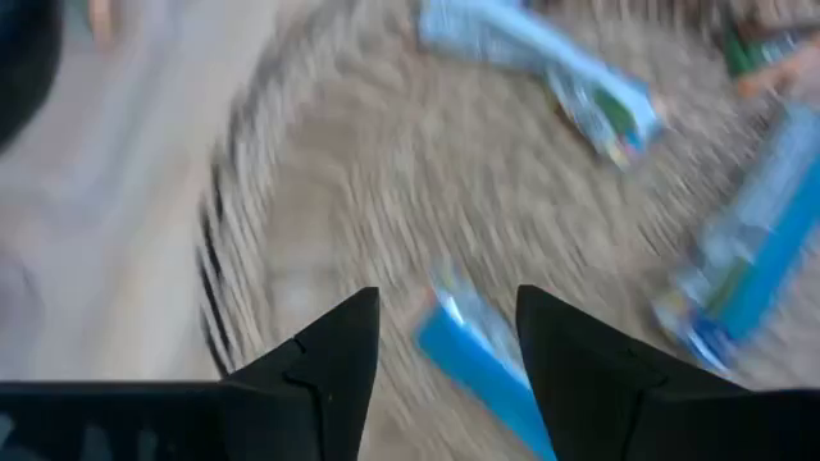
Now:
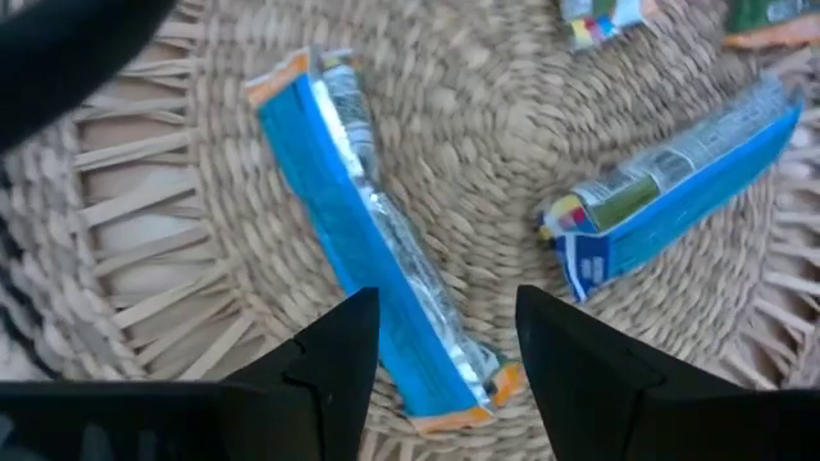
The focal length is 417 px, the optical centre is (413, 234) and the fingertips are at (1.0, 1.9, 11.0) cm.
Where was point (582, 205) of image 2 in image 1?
[692, 305]
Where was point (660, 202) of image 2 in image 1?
[758, 274]
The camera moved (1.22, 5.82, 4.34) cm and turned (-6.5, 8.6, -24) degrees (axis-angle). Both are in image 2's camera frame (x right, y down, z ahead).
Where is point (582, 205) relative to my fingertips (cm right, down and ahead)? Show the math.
Match in image 1: (692, 305)
Lens distortion: small
Without the rotation = (692, 305) rotated by (6.5, -8.6, 24) degrees = (568, 339)
Disparity in y = 339 - 205 = 134 px
Pixels from centre = 339 - 234 = 105 px
Depth = (focal length * move down - pixels from centre * move ahead) / disparity = (417 * 5.82 - 105 * 4.34) / 134 = (2426.94 - 455.7) / 134 = 1971.24 / 134 = 14.7 cm
Right of the camera = (x - centre x) * depth / focal length = (582 - 413) * 14.7 / 417 = 6.0 cm
Down from the camera = (y - centre y) * depth / focal length = (205 - 234) * 14.7 / 417 = -1.0 cm
Offset = (right, down, depth) - fingertips = (6.0, -1.0, 14.7) - (1.0, 1.9, 11.0) = (5.0, -2.9, 3.7) cm
Between the fingers? no
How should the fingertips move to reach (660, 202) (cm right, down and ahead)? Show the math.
Match in image 1: (758, 274)
Lens distortion: small
Without the rotation = (758, 274) rotated by (6.5, -8.6, 24) degrees = (629, 335)
Disparity in y = 335 - 202 = 133 px
Pixels from centre = 335 - 234 = 101 px
Depth = (focal length * move down - pixels from centre * move ahead) / disparity = (417 * 5.82 - 101 * 4.34) / 133 = (2426.94 - 438.34) / 133 = 1988.6 / 133 = 15.0 cm
Right of the camera = (x - centre x) * depth / focal length = (660 - 413) * 15.0 / 417 = 8.9 cm
Down from the camera = (y - centre y) * depth / focal length = (202 - 234) * 15.0 / 417 = -1.2 cm
Offset = (right, down, depth) - fingertips = (8.9, -1.2, 15.0) - (1.0, 1.9, 11.0) = (7.9, -3.1, 4.0) cm
Between the fingers? no
